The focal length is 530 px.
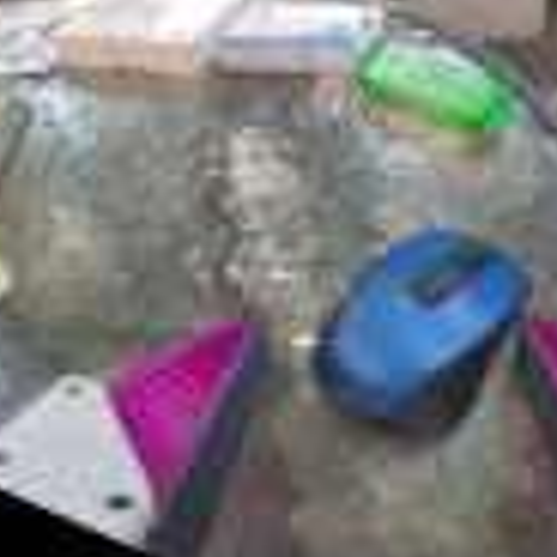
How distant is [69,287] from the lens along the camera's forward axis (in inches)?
10.09

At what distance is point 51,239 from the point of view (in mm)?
278

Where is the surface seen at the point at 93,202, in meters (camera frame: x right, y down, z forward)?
(-0.106, -0.037, 0.289)

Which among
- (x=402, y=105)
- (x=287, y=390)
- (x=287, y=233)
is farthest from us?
(x=402, y=105)

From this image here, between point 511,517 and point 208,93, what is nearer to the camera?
point 511,517

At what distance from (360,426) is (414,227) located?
100 millimetres

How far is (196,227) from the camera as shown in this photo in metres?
0.27

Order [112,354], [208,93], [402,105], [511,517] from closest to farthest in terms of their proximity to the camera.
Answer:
[511,517], [112,354], [402,105], [208,93]

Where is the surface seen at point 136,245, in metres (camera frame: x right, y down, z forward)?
(-0.073, -0.014, 0.266)

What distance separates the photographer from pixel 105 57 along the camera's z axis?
366 millimetres

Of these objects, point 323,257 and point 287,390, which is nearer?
point 287,390

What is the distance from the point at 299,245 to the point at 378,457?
0.11m

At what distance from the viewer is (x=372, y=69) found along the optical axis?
11.33 inches

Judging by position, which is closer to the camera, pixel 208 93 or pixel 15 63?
pixel 208 93

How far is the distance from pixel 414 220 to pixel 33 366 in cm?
19.7

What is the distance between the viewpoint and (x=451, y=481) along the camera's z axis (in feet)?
0.57

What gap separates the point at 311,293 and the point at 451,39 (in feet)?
0.71

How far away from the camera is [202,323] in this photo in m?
0.23

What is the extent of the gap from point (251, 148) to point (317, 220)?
67 millimetres

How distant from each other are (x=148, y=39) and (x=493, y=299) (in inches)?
11.64

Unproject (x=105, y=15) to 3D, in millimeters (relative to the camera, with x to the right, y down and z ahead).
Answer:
(-149, -198, 375)

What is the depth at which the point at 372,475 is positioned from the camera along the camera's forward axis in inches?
7.18

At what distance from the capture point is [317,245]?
24.6 centimetres
